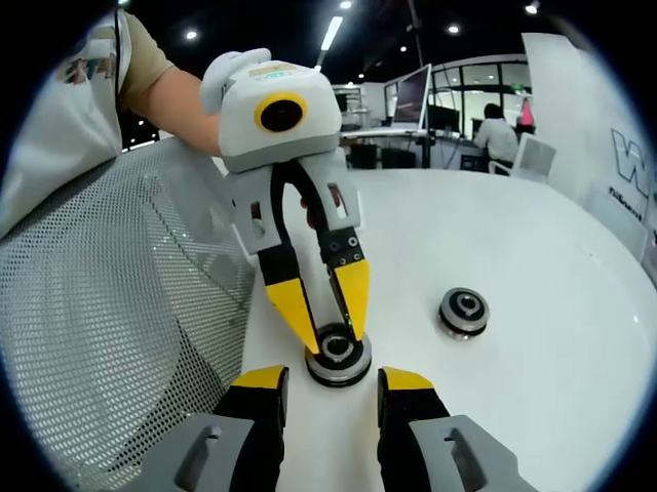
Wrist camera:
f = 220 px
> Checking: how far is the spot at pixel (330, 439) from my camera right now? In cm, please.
around 9.4 centimeters
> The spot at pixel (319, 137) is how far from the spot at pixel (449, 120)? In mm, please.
around 2613 millimeters
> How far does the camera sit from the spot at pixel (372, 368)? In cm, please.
around 13.1 centimeters
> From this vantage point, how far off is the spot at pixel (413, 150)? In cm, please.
around 183.4 centimeters
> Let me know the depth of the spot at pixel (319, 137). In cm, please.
around 11.9 centimeters
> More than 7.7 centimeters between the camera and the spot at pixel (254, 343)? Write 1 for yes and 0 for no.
1
